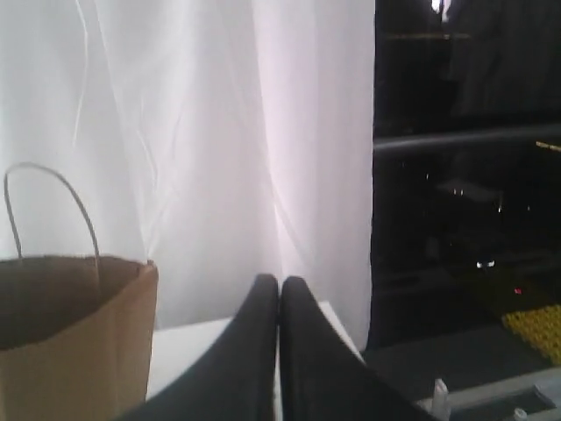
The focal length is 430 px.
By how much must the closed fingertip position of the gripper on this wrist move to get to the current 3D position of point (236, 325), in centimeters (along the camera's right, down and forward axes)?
(-0.8, -0.5, -3.3)

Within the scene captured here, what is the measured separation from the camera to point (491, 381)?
59.76 inches

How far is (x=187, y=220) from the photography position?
0.785 meters

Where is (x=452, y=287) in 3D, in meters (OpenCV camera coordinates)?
(0.832, 0.453, 2.083)

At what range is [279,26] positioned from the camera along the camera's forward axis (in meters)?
0.679

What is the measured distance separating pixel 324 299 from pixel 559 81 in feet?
4.616

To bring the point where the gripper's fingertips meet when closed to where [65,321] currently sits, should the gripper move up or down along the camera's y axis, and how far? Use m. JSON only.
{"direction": "down", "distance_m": 0.105}

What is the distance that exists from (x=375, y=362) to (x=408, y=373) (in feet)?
0.395

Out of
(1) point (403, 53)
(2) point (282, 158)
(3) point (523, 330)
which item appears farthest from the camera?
(3) point (523, 330)

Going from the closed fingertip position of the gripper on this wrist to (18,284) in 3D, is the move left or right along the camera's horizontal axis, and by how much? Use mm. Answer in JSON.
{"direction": "left", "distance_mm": 264}

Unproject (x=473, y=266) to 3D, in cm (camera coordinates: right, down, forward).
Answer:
(101.2, 38.2, 226.0)

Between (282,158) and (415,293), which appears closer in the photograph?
(282,158)

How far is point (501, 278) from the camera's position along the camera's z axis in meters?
2.132

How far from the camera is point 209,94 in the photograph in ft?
2.312

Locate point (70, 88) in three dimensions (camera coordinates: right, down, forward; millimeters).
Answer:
(-316, -159, 662)

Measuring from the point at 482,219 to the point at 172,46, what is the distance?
204.8cm

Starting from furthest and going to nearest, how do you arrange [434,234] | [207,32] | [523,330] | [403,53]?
[434,234]
[523,330]
[403,53]
[207,32]

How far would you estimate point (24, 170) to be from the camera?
2.297ft

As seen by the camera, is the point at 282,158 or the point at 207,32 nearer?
the point at 207,32

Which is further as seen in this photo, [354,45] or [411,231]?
[411,231]

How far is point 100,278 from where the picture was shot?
444 mm

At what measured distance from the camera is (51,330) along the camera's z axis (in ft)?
1.527

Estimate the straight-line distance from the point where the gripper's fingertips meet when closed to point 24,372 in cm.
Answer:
23.5

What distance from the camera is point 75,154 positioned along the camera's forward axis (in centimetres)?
70.5

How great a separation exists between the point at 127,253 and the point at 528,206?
2.181 meters

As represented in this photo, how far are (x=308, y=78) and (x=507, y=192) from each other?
1.898 m

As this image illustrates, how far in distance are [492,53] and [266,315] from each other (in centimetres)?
175.8
